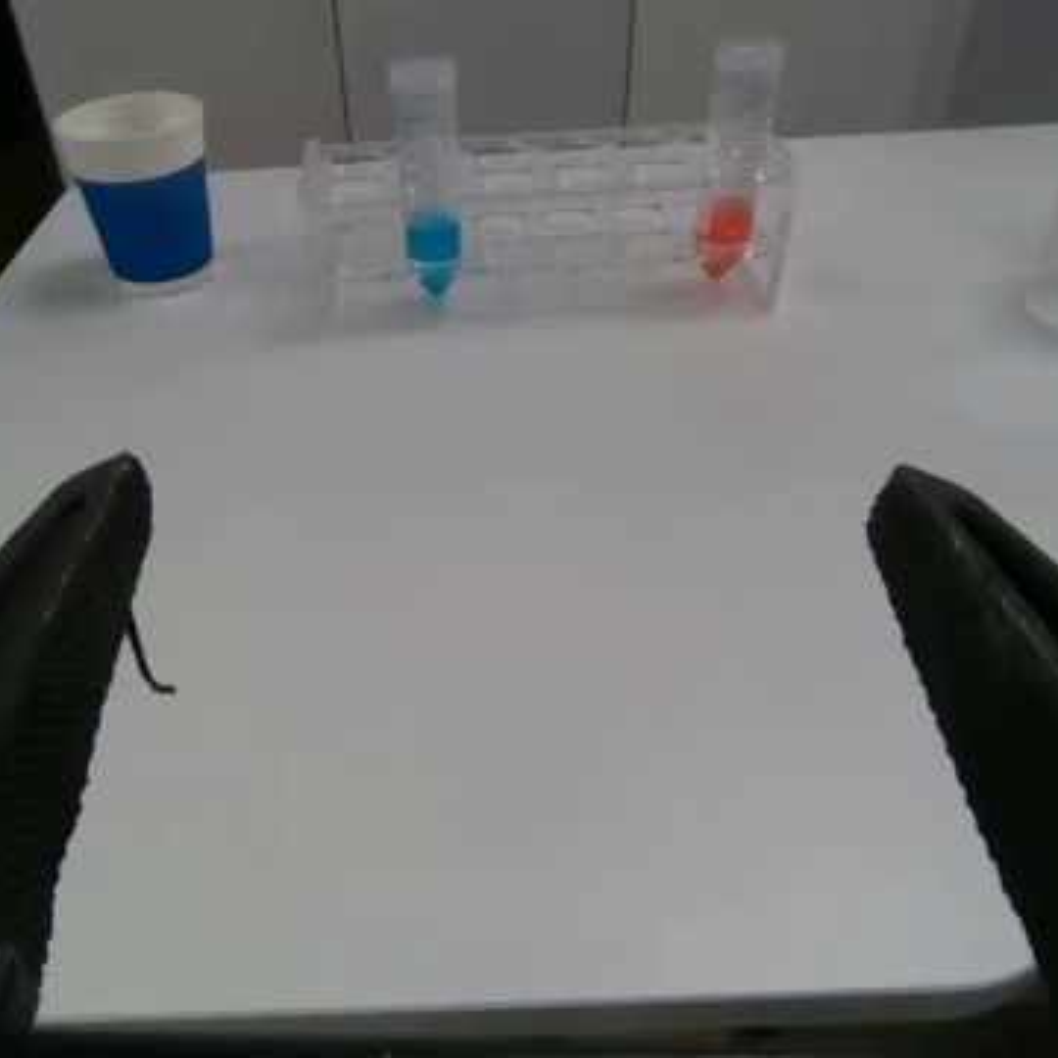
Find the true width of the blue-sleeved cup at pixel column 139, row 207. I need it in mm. roughly 63 millimeters
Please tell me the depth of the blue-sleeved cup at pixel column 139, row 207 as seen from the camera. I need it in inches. 19.6 inches, roughly.
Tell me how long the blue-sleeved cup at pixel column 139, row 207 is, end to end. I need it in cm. I'd put the blue-sleeved cup at pixel column 139, row 207 at 10.6 centimeters.
